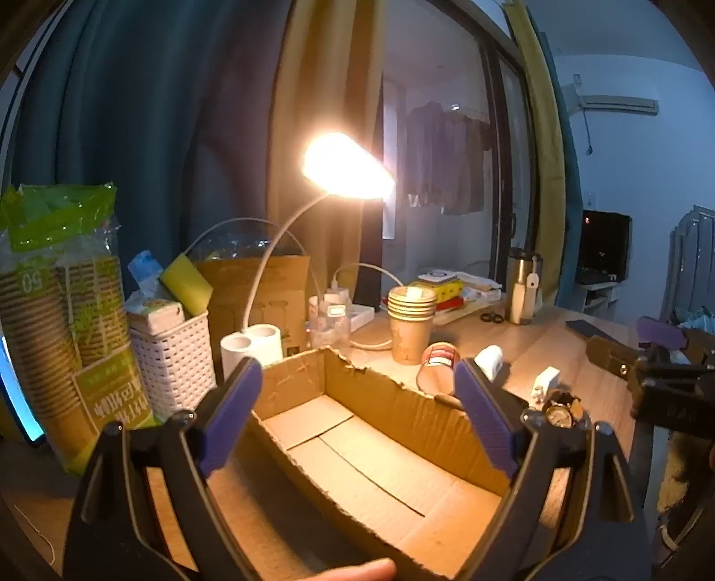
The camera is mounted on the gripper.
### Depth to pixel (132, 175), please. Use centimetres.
I'd say 30.2 cm.

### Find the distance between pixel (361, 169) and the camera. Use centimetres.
The depth is 24.4 cm.

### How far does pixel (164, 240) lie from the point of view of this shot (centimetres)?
Close to 36.8 cm.

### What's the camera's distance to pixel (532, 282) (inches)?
I'd estimate 19.4 in.

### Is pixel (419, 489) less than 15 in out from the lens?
yes

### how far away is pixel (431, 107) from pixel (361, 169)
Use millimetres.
The distance is about 1561 mm.

